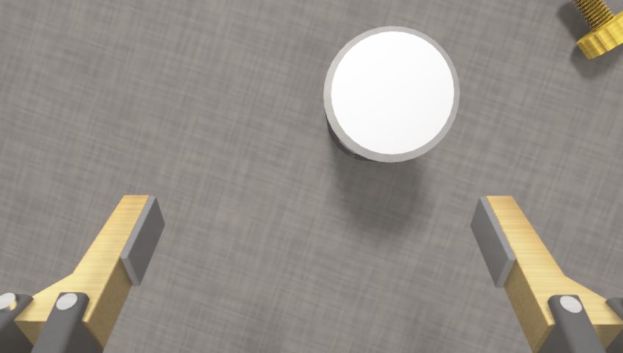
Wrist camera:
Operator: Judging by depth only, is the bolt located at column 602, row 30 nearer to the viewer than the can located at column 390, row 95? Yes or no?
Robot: No
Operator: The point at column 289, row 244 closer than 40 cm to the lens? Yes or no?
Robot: Yes
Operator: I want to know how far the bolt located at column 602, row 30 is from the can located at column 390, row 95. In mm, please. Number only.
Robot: 186
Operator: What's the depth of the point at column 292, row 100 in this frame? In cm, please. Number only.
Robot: 32
